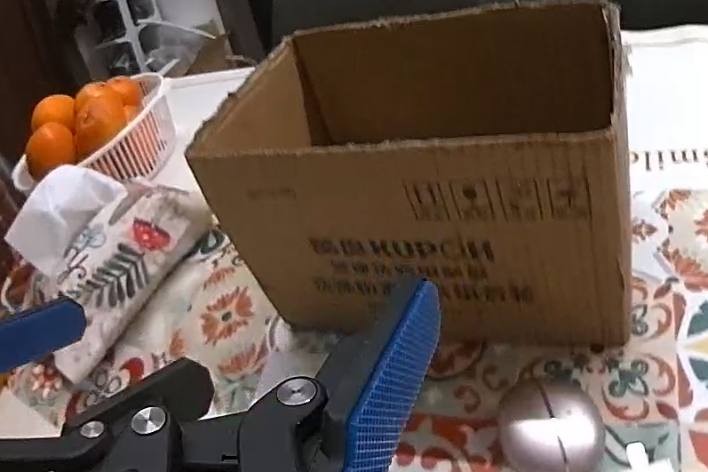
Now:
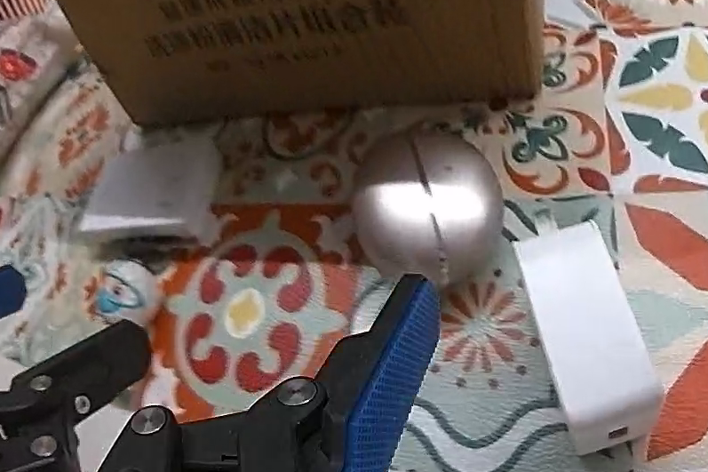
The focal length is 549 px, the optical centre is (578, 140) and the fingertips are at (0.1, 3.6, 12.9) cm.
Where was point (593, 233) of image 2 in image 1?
[665, 450]
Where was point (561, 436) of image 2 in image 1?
out of view
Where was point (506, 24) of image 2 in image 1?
[607, 303]
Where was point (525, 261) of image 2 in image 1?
[620, 469]
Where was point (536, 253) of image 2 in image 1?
[626, 463]
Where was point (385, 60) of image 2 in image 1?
[513, 317]
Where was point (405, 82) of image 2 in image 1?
[526, 330]
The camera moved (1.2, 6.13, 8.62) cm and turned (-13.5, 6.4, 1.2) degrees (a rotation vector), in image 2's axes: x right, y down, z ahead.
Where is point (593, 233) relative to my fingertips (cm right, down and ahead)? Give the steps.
Same point in image 1: (665, 450)
Lens distortion: too large to triangulate
Depth: about 13.8 cm
Right of the camera = (x - centre x) * depth / focal length = (593 - 578) * 13.8 / 549 = 0.4 cm
Down from the camera = (y - centre y) * depth / focal length = (233 - 140) * 13.8 / 549 = 2.3 cm
From the fingertips = (right, down, depth) - fingertips = (0.4, 2.3, 13.8) - (0.1, 3.6, 12.9) = (0.3, -1.3, 0.9) cm
Between the fingers? maybe
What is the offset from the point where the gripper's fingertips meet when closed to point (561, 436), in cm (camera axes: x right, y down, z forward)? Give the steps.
Same point in image 1: out of view, so can't triangulate
Depth: about 14.2 cm
Right of the camera: about -0.5 cm
Down from the camera: about 8.5 cm
From the fingertips = (right, down, depth) - fingertips = (-0.5, 8.5, 14.2) - (0.1, 3.6, 12.9) = (-0.6, 4.9, 1.3) cm
Between the fingers? no
